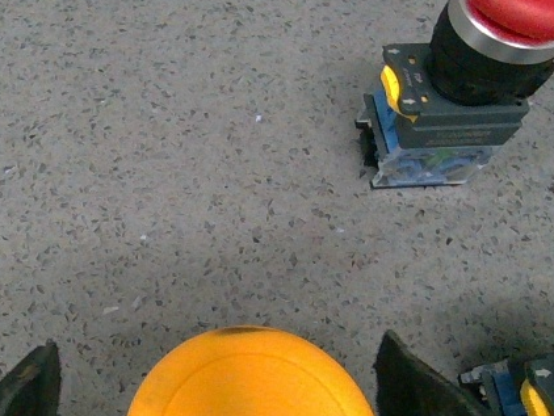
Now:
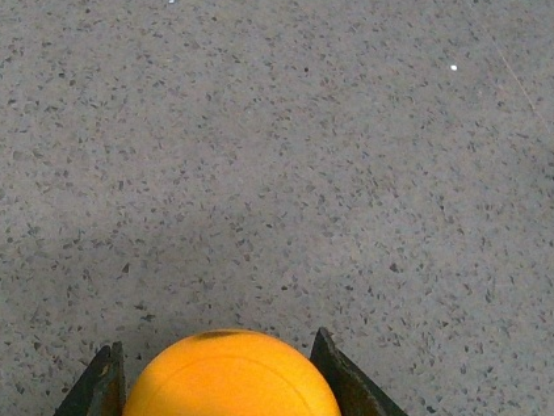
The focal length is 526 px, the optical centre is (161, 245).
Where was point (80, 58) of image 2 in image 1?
out of view
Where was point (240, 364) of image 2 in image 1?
moved
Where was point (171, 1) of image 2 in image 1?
out of view
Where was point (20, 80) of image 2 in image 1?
out of view
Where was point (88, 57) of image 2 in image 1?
out of view
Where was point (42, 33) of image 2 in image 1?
out of view
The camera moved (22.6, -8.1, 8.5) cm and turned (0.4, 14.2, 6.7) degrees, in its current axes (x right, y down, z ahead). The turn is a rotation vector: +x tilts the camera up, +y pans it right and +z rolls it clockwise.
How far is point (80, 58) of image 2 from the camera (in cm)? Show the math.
Same point in image 1: out of view, so can't triangulate
Depth ~ 20.7 cm
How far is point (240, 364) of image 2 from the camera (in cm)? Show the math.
Same point in image 1: it moved, so can't triangulate
Depth ~ 8.2 cm
